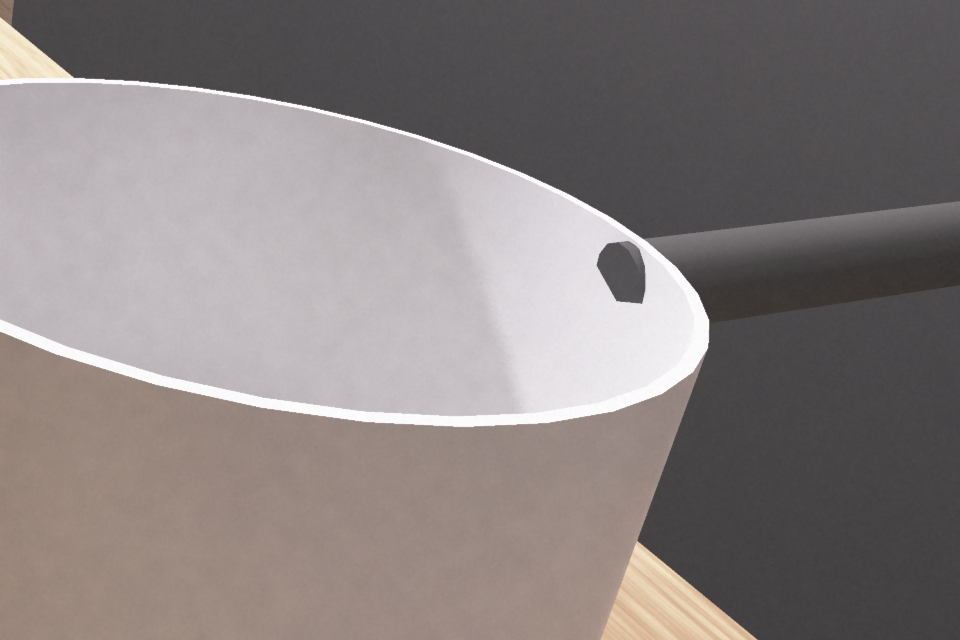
What depth does the camera see pixel 122,584 at? Spell it out.
Answer:
eight inches
Does pixel 124,433 lie beyond 4 inches of the camera?
Answer:
yes
How far is pixel 251,83 beyond pixel 256,303 as seen from the camera? Spell it out.
Answer:
thirty-two inches
Tell me the distance from the viewpoint to pixel 299,248. Spell it out.
Answer:
fourteen inches
What's the distance between pixel 122,584 and pixel 124,433? Spell it out.
Answer:
one inch
What's the z-distance of pixel 11,133 from the camera? Spell it out.
Answer:
twelve inches
